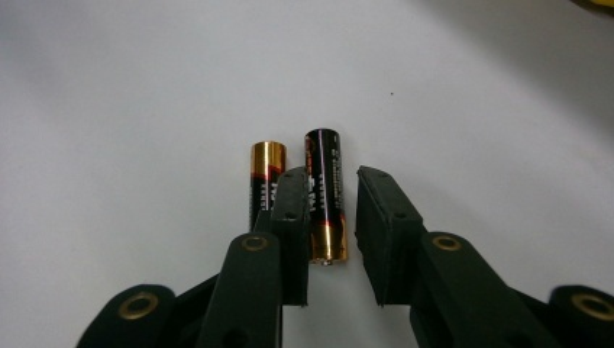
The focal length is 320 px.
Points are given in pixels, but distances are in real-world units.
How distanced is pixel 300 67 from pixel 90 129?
0.101 m

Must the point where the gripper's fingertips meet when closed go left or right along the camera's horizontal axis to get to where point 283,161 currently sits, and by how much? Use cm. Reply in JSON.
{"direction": "left", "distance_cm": 1.8}

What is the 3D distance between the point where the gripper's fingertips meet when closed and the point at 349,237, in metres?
0.019

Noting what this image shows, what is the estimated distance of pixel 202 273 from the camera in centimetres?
11.7

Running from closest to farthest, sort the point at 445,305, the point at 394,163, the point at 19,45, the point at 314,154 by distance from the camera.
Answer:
the point at 445,305, the point at 314,154, the point at 394,163, the point at 19,45

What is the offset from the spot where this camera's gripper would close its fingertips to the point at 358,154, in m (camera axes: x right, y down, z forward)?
(0.012, -0.014, 0.015)

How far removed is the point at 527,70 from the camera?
133mm

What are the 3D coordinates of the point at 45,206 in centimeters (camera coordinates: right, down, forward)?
(-11.1, 1.4, 13.3)

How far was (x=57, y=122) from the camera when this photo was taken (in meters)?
0.148

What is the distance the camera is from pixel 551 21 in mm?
141

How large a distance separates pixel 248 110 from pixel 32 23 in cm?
14.1

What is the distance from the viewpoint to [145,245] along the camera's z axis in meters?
0.123

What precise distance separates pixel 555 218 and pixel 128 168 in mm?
169

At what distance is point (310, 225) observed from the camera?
0.098 m

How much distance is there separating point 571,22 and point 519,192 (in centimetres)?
8.7

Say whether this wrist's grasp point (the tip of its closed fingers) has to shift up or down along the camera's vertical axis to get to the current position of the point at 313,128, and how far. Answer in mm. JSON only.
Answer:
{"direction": "up", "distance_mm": 26}

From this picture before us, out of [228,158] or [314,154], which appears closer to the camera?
[314,154]

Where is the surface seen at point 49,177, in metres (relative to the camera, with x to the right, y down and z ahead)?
(-0.113, 0.002, 0.138)

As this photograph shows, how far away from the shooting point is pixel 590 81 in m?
0.129

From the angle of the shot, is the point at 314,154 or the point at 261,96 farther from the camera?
the point at 261,96

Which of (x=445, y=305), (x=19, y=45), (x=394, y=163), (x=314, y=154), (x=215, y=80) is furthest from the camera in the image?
(x=19, y=45)

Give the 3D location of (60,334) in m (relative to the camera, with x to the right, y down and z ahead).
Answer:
(-0.090, 0.059, 0.114)

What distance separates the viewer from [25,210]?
133 millimetres

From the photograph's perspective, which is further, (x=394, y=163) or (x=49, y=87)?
(x=49, y=87)

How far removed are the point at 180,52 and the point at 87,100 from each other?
5.0 cm

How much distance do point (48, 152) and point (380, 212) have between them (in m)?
0.153

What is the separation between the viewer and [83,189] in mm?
134
